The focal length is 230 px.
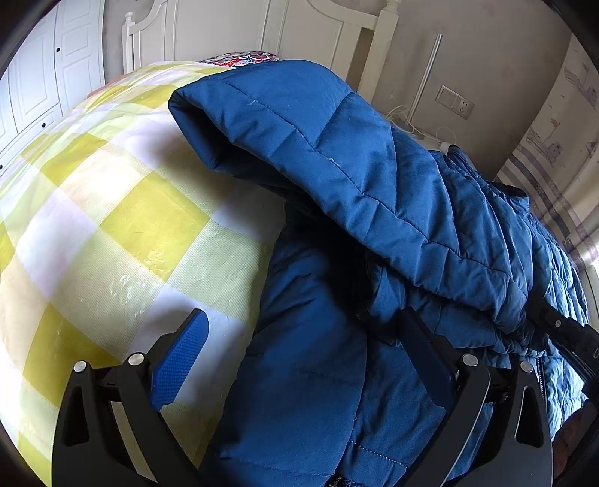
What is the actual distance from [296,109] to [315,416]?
141 mm

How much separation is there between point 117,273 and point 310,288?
0.110 meters

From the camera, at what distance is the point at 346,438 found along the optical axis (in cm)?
7.7

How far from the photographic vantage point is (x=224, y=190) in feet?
0.541

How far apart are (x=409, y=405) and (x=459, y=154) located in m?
0.355

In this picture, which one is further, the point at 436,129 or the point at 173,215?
the point at 436,129

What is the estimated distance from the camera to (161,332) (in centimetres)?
10.4

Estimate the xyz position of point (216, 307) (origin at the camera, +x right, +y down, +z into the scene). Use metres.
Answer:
(-0.048, 0.034, 0.123)

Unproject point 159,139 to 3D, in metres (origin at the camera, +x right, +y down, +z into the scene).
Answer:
(-0.110, -0.084, 0.140)

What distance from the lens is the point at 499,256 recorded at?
10.4cm

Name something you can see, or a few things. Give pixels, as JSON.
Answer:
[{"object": "checked bedspread", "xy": [93, 232]}]

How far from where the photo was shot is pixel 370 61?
658 mm

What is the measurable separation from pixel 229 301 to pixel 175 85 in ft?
0.790

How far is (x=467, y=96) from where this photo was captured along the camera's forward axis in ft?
2.054

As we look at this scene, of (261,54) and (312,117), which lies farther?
(261,54)

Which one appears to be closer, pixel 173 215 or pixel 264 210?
pixel 173 215

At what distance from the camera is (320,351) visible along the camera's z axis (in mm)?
100

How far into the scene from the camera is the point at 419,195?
0.117 metres
